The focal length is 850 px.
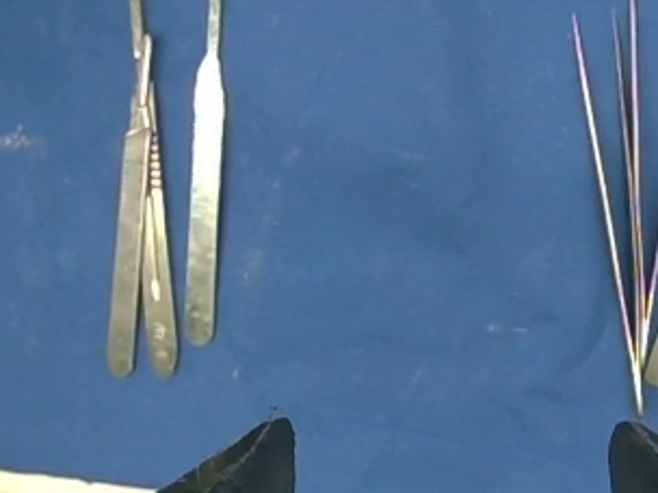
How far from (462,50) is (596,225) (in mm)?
71

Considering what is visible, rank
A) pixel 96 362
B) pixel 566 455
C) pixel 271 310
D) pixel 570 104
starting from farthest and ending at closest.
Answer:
pixel 96 362, pixel 271 310, pixel 566 455, pixel 570 104

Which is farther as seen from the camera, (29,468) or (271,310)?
(29,468)

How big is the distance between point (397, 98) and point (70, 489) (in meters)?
0.207

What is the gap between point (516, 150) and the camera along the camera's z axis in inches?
10.87

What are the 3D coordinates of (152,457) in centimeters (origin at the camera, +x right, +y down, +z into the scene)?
(-6.8, 8.3, 33.9)

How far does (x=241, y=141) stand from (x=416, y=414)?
0.371 ft

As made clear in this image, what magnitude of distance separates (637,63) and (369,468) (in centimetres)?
17.0

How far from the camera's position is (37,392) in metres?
0.347

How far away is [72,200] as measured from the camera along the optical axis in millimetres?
325

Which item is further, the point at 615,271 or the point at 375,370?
the point at 375,370

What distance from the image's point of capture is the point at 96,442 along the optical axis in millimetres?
345

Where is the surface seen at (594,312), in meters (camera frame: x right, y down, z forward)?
(0.089, 0.022, 0.278)

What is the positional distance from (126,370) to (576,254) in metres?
0.174

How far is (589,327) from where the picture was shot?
28.0 cm

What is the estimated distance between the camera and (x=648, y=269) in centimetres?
27.1

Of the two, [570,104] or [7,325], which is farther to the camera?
[7,325]

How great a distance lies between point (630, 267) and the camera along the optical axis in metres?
0.273

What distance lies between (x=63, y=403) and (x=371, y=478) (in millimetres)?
124

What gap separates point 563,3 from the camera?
264mm

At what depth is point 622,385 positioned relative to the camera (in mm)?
280

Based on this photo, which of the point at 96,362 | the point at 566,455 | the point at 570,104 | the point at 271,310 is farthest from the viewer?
the point at 96,362

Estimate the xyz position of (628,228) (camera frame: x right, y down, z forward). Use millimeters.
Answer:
(98, -6, 270)
